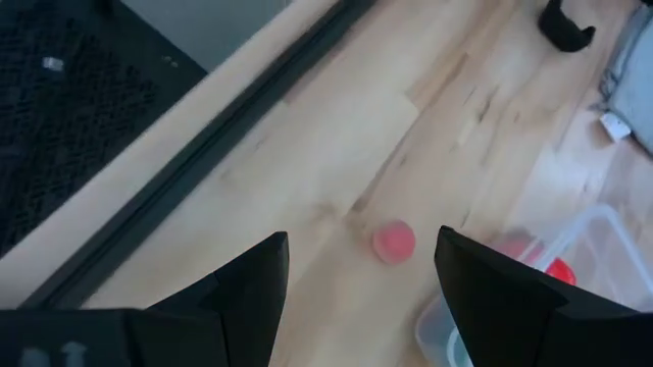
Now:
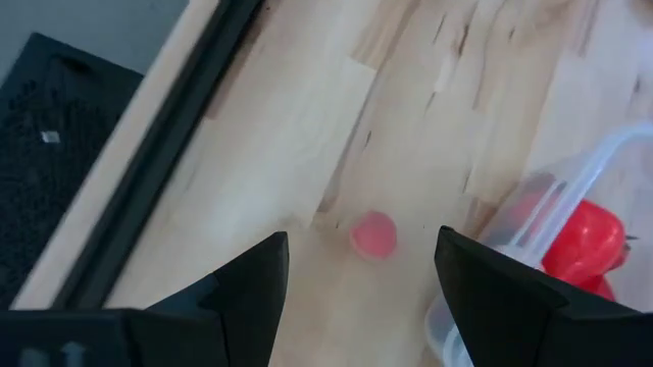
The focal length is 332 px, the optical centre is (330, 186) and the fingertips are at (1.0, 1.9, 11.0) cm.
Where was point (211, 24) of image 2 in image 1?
[311, 31]
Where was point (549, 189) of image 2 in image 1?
[531, 243]
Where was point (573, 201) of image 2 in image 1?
[551, 256]
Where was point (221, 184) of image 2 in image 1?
[280, 161]
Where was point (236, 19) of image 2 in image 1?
[330, 33]
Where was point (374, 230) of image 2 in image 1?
[397, 236]
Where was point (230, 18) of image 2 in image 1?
[326, 31]
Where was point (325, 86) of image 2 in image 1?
[381, 109]
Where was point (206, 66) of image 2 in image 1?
[298, 60]
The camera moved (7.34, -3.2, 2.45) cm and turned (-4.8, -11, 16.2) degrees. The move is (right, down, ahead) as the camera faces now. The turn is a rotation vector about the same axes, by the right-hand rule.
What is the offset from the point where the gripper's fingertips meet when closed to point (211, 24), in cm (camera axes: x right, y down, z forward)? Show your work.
In image 1: (311, 31)
Lens distortion: small
With the camera's turn undone = (311, 31) rotated by (4.8, 11, -16.2) degrees = (326, 0)
Parallax in x = 326 − 211 = 115 px
Pixels from centre = 326 − 330 = -4 px
Depth = (focal length × move right − pixels from centre × move ahead) ÷ parallax = (332 × 7.34 − (-4) × 2.45) ÷ 115 = (2436.88 − (-9.8)) ÷ 115 = 2446.68 ÷ 115 = 21.3 cm
Right of the camera = (x − centre x) × depth ÷ focal length = (211 − 330) × 21.3 ÷ 332 = -7.6 cm
Down from the camera = (y − centre y) × depth ÷ focal length = (24 − 186) × 21.3 ÷ 332 = -10.4 cm
From the fingertips = (right, down, depth) − fingertips = (-7.6, -10.4, 21.3) − (1.0, 1.9, 11.0) = (-8.6, -12.3, 10.3) cm
If I closed now, would that point be between the fingertips? no
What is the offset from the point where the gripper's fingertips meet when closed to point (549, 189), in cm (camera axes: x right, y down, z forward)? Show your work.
In image 1: (531, 243)
Lens distortion: small
With the camera's turn undone = (531, 243) rotated by (4.8, 11, -16.2) degrees = (635, 145)
Parallax in x = 635 − 549 = 86 px
Pixels from centre = 635 − 330 = 305 px
Depth = (focal length × move right − pixels from centre × move ahead) ÷ parallax = (332 × 7.34 − 305 × 2.45) ÷ 86 = (2436.88 − 747.25) ÷ 86 = 1689.63 ÷ 86 = 19.6 cm
Right of the camera ≈ 13.1 cm
Down from the camera ≈ 0.2 cm
From the fingertips = (right, down, depth) − fingertips = (13.1, 0.2, 19.6) − (1.0, 1.9, 11.0) = (12.1, -1.7, 8.6) cm
If I closed now, would that point be between the fingertips? no
